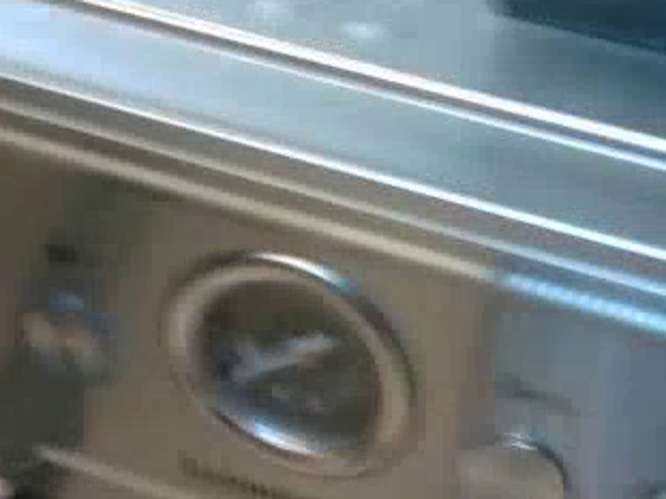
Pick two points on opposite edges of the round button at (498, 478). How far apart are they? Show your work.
Physical size: about 1.9 cm
Opposite edges: (459, 478), (566, 478)
Apparent size = 566 - 459 = 107 px
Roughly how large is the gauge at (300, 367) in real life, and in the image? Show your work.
Physical size: about 4.6 cm
Opposite edges: (194, 276), (396, 449)
Apparent size = sqrt((396 - 194)^2 + (449 - 276)^2) = 266 px
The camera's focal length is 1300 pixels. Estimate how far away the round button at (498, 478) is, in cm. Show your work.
Distance from the camera = focal length * physical size / apparent size = 1300 * 1.9 / 107 = 23.1 cm
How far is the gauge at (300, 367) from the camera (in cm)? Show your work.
Distance from the camera = focal length * physical size / apparent size = 1300 * 4.6 / 266 = 22.5 cm
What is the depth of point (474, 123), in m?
0.21
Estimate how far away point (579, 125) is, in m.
0.22
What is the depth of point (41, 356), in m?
0.25
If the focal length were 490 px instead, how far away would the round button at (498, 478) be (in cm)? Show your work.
Distance from the camera = focal length * physical size / apparent size = 490 * 1.9 / 107 = 8.7 cm
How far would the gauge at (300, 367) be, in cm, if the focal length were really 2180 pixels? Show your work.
Distance from the camera = focal length * physical size / apparent size = 2180 * 4.6 / 266 = 37.7 cm
